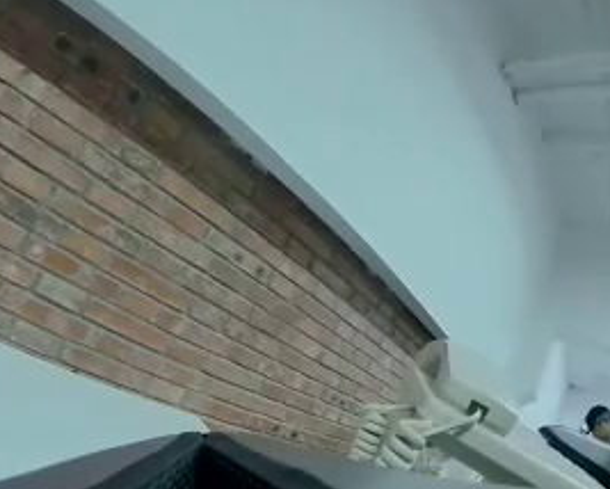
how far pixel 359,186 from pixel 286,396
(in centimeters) 69.1 centimeters
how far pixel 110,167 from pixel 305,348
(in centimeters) 79.8 centimeters
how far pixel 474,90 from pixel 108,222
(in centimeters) 146.1 centimeters
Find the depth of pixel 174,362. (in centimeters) 79.0 centimeters
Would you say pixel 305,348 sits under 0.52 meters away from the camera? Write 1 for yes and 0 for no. 0
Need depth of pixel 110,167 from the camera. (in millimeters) 637 millimeters
